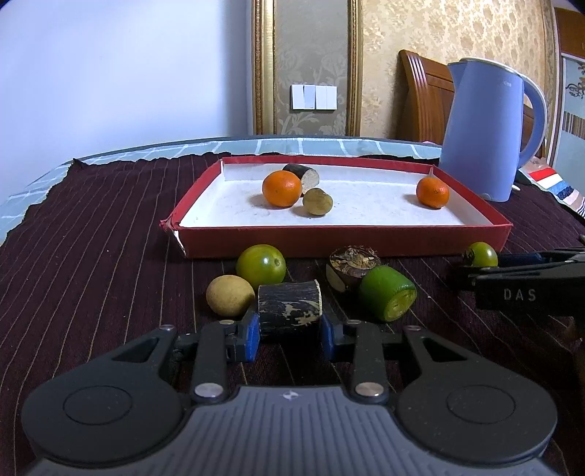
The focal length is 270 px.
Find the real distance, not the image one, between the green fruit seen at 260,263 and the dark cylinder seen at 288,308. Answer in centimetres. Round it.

From the green fruit seen at 260,263 to the dark cylinder seen at 288,308 it is 5 cm.

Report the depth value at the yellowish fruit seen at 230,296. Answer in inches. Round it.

The yellowish fruit seen at 230,296 is at a depth of 6 in.

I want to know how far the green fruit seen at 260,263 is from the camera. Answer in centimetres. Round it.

Looking through the camera, the green fruit seen at 260,263 is about 18 cm away.

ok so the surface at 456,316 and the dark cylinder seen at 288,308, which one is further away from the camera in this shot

Between the surface at 456,316 and the dark cylinder seen at 288,308, the object deeper in the scene is the surface at 456,316.

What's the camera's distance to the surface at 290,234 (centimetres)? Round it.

From where the picture was taken, the surface at 290,234 is about 20 cm away.

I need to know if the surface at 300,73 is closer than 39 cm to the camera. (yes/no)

no

